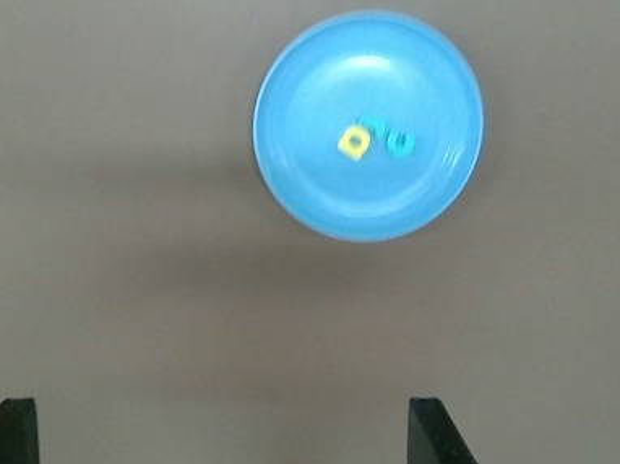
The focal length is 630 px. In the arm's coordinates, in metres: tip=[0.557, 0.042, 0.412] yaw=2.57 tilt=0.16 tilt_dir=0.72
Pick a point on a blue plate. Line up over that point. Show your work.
Blue plate: pixel (369, 109)
Spot straight below the gripper: (272, 136)
Offset right in the image ≈ 0.086 m
Offset up in the image ≈ 0.021 m
Image right, in the arm's axes = (cos(yaw), sin(yaw)) = (cos(2.57), sin(2.57)) = (-0.841, 0.541)
Image up, in the arm's axes = (-sin(yaw), cos(yaw)) = (-0.541, -0.841)
Move = offset right * image right + offset up * image up = 0.086 * (-0.841, 0.541) + 0.021 * (-0.541, -0.841) = (-0.084, 0.029) m
New position = tip + move = (0.557, 0.042) + (-0.084, 0.029) = (0.473, 0.071) m
Distance to move = sqrt((-0.084)^2 + 0.029^2) = 0.089 m
Lined up to begin with (within 0.02 m)? 0.089 >= 0.02, so no
